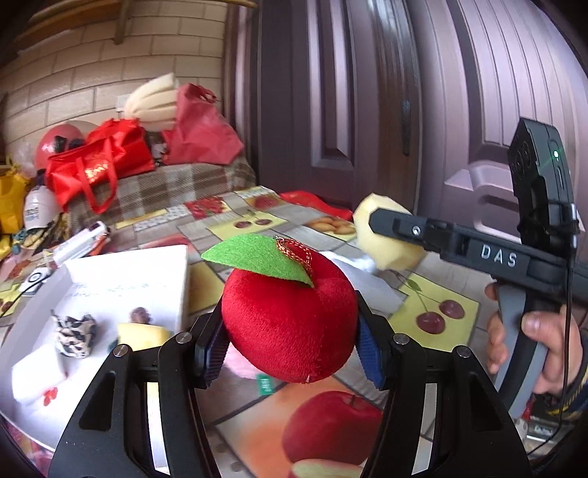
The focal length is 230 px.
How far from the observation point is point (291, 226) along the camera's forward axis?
0.483m

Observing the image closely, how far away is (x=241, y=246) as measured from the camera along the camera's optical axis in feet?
0.276

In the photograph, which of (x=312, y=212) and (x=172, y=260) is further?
(x=312, y=212)

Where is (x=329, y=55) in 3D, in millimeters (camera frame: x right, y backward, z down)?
(152, -660, -726)

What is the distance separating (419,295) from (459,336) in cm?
8.6

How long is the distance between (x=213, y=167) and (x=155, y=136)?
0.324 metres

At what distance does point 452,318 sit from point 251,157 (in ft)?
2.948

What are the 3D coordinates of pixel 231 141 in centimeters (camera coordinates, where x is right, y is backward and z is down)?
(-21.5, -74.2, -35.7)

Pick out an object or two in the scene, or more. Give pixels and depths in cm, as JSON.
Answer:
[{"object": "white box", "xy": [110, 291], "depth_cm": 25.1}, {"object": "yellow sponge", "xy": [142, 335], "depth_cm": 13.7}, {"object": "red plush apple", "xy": [290, 324], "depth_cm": 7.8}]

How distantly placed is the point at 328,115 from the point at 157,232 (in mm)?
721

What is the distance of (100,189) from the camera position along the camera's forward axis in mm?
516

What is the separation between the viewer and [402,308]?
242mm

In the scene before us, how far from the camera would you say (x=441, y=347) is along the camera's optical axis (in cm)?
17.8

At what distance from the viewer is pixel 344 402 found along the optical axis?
14.1 centimetres

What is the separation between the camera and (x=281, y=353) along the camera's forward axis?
2.97 inches

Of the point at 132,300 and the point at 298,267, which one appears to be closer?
the point at 298,267

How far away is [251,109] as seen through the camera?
0.828m

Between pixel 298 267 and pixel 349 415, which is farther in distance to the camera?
pixel 349 415
